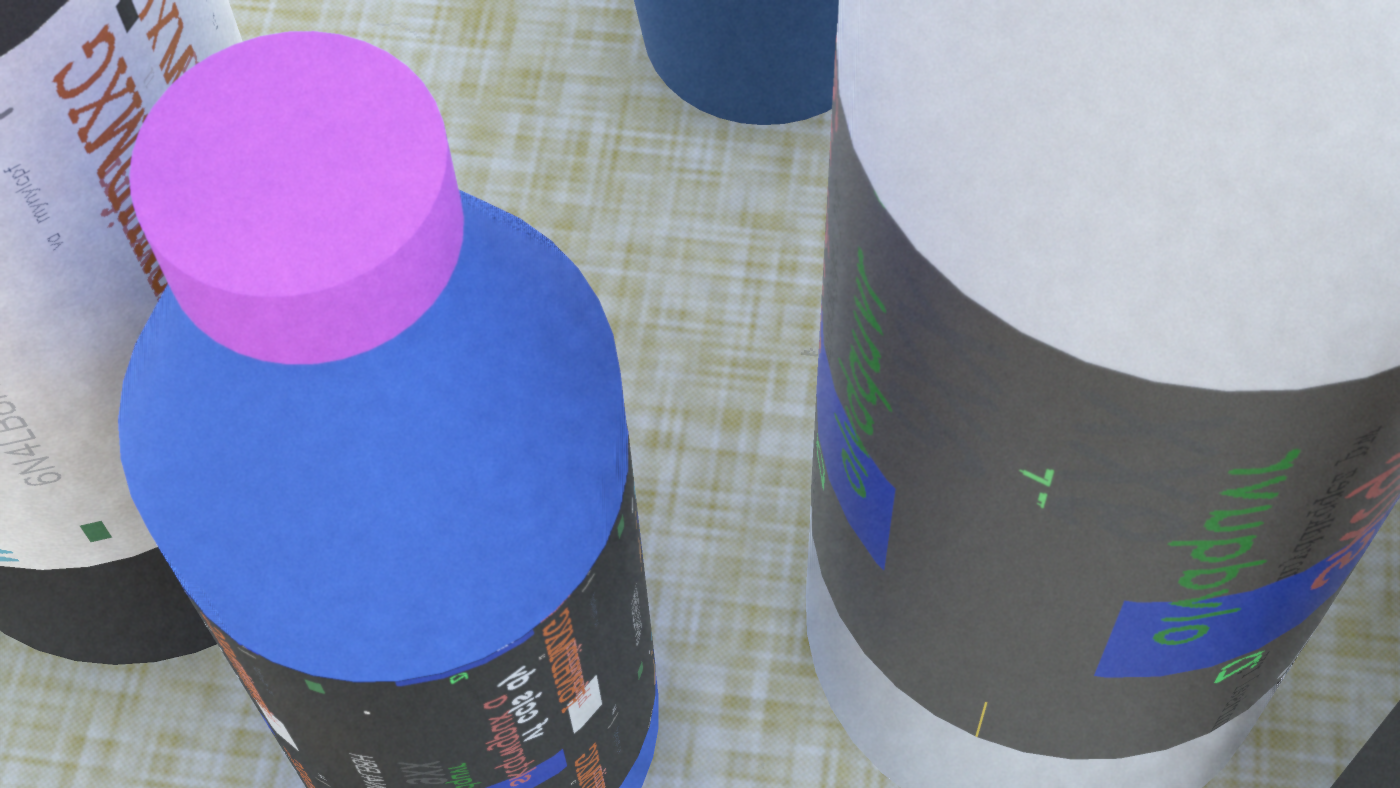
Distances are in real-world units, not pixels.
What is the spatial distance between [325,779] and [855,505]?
0.083m

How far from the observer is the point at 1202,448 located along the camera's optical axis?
21.1 centimetres

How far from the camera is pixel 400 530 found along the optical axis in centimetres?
22.6

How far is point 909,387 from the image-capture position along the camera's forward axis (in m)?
0.231

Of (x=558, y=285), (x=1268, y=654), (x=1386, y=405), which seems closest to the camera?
(x=1386, y=405)

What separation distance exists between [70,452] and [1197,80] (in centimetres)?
17.3

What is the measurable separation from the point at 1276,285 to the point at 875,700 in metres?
0.146

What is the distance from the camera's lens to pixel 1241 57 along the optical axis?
163 mm

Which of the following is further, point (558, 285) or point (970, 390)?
point (558, 285)

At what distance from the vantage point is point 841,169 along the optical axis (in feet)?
0.733

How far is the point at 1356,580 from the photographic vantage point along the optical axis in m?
0.352

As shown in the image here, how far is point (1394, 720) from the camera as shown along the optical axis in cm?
25.5

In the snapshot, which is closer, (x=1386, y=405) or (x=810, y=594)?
(x=1386, y=405)

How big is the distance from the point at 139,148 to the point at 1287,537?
0.417 ft

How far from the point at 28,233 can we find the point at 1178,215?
5.26 inches

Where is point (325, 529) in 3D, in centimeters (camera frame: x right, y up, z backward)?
(-3.9, -1.4, -22.4)

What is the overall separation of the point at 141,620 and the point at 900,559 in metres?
0.131

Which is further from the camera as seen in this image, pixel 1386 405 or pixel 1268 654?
pixel 1268 654

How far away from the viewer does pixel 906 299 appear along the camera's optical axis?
21.7cm

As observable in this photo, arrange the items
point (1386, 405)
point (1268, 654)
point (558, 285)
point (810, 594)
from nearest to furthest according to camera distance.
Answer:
1. point (1386, 405)
2. point (558, 285)
3. point (1268, 654)
4. point (810, 594)

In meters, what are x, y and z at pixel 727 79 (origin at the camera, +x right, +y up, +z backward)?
(0.005, 0.056, -0.382)

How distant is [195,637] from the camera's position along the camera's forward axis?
346 millimetres

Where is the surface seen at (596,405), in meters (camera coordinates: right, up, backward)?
(-0.012, -0.001, -0.240)
